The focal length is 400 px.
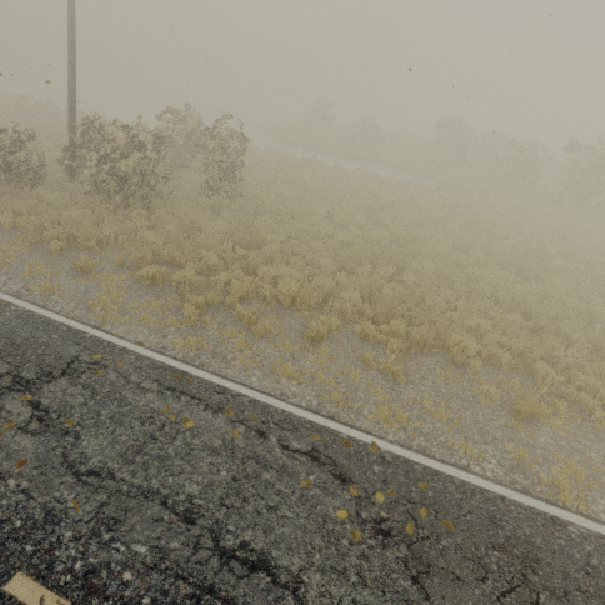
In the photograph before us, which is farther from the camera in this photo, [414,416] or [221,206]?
[221,206]

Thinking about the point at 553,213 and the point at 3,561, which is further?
the point at 553,213

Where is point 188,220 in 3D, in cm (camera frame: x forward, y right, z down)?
(1348, -399, -284)

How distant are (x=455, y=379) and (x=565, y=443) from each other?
6.42 feet

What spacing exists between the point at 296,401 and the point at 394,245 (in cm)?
830

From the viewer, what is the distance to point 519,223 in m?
18.6

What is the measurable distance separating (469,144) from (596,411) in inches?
1177

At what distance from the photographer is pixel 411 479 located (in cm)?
583

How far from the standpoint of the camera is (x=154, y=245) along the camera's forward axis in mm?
10497

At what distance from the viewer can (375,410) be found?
23.4 feet

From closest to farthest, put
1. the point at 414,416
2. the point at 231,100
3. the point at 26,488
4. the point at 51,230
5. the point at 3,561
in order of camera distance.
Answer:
the point at 3,561, the point at 26,488, the point at 414,416, the point at 51,230, the point at 231,100

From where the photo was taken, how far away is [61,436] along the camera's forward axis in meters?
5.25

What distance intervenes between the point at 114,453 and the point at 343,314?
5.96 metres

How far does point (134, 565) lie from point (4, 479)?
2.00m

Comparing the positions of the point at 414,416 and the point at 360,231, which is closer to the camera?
the point at 414,416

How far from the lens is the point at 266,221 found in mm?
13771

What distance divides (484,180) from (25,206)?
80.5 feet

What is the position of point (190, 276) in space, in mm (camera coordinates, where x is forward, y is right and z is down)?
(9164, -2643, -610)

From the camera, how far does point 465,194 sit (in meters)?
21.3

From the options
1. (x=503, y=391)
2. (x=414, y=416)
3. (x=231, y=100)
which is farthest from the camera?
(x=231, y=100)

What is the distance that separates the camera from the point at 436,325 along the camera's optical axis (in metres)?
9.20

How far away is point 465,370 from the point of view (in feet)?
28.3
